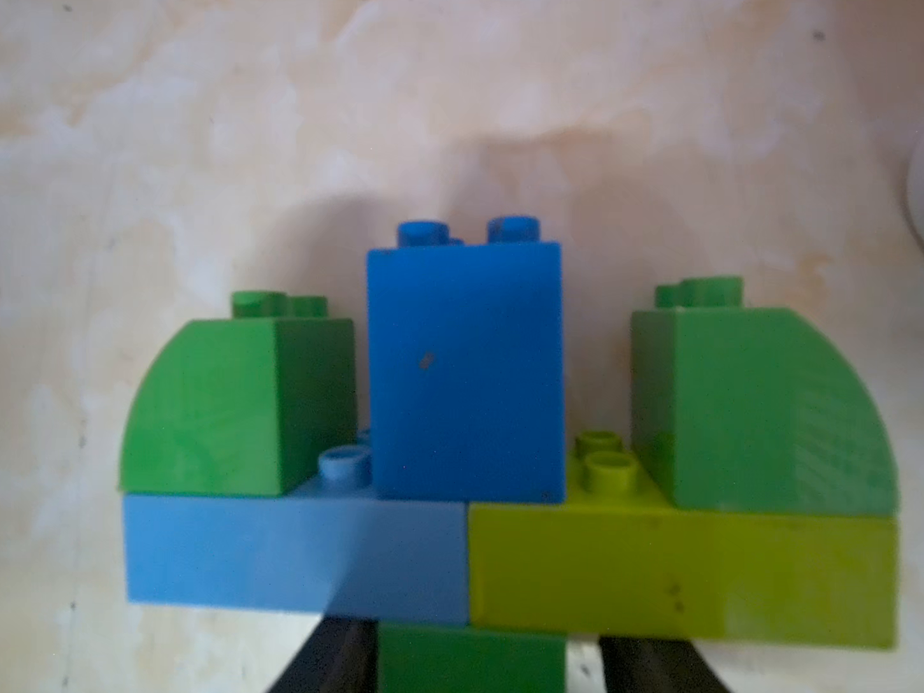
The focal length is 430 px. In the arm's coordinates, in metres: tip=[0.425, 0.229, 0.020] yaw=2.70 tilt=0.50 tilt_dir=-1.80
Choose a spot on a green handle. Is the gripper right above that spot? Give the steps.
Green handle: pixel (471, 681)
Going straight down, the gripper lands at: (486, 580)
Error right in the picture ≈ 0.000 m
Error up in the picture ≈ -0.003 m
Picture right, in the arm's axes = (cos(yaw), sin(yaw)) = (cos(2.70), sin(2.70)) = (-0.904, 0.427)
Picture up, in the arm's axes = (-sin(yaw), cos(yaw)) = (-0.427, -0.904)
Move = error right × picture right + error up × picture up = 0.000 × (-0.904, 0.427) + (-0.003) × (-0.427, -0.904) = (0.001, 0.003) m
Target = tip + move = (0.425, 0.229) + (0.001, 0.003) = (0.426, 0.232) m
Length of the move = √(0.001² + 0.003²) = 0.003 m
Lined up (within 0.02 m)? 0.003 < 0.02, so yes
